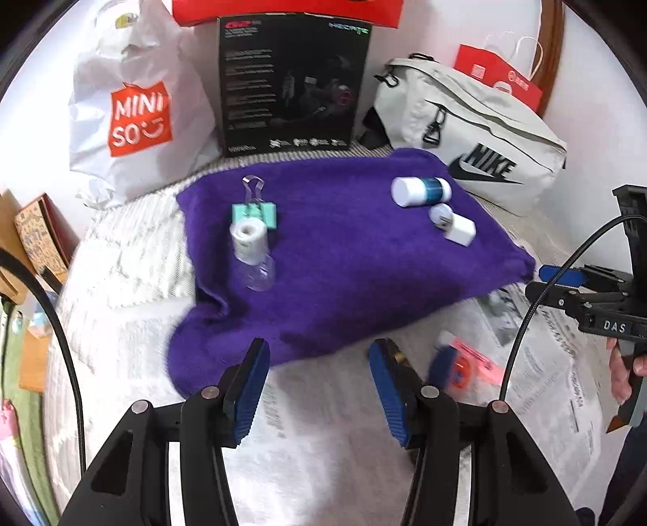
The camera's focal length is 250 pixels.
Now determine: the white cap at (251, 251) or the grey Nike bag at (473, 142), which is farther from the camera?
I'd go with the grey Nike bag.
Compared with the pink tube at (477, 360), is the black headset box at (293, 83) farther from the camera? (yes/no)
Yes.
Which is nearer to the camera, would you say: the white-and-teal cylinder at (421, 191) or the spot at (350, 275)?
It looks like the spot at (350, 275) is nearer.
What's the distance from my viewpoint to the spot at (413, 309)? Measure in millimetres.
202 millimetres from the camera.
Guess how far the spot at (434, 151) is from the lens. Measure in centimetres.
That's 31.1 centimetres.
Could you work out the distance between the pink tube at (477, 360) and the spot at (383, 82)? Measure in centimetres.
About 43.9 centimetres.
